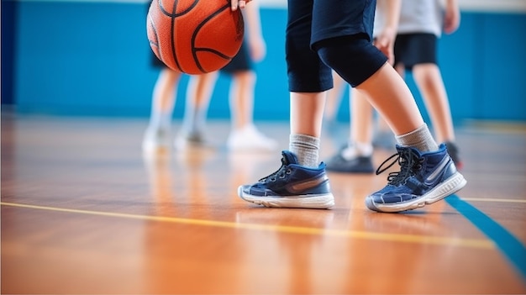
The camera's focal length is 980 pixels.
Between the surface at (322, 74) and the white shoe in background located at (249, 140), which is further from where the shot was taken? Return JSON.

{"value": "white shoe in background located at (249, 140)"}

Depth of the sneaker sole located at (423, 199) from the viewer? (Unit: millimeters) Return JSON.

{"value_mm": 2190}

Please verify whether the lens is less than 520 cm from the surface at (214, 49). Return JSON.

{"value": true}

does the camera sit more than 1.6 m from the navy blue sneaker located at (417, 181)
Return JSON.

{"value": true}

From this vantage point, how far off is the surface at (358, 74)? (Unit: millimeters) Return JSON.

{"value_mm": 2137}

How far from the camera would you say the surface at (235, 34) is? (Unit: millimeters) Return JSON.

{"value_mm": 2265}

